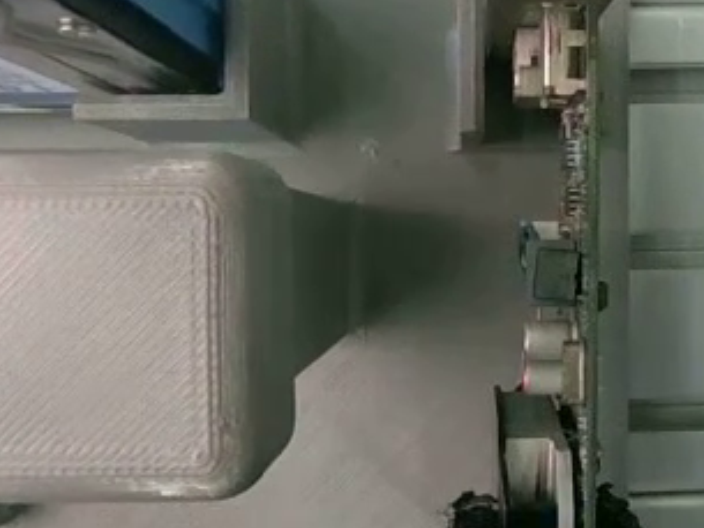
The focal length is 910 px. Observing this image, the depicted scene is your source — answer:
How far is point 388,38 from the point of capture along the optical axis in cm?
21.2

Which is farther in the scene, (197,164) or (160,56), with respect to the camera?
(160,56)

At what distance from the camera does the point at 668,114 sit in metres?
0.209

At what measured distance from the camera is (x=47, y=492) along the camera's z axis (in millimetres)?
77

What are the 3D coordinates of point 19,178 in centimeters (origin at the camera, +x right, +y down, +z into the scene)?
(-2.6, -0.7, 7.6)

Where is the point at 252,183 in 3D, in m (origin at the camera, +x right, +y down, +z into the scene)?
(-0.008, -0.007, 0.077)

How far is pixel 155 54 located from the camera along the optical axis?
0.505 feet

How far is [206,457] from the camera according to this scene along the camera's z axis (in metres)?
0.074

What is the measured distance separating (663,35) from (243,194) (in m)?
0.165

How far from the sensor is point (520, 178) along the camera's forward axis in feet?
0.686

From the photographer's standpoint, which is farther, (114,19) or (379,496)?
(379,496)

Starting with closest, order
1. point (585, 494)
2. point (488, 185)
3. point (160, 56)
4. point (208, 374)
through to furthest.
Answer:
point (208, 374)
point (585, 494)
point (160, 56)
point (488, 185)

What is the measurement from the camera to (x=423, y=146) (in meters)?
0.211

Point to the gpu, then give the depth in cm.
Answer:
(548, 480), 13.7 cm

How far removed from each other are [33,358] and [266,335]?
1.8cm

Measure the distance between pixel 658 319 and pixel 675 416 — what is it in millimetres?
24

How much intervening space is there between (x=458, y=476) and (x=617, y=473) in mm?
38

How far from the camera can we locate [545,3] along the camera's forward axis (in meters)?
0.136
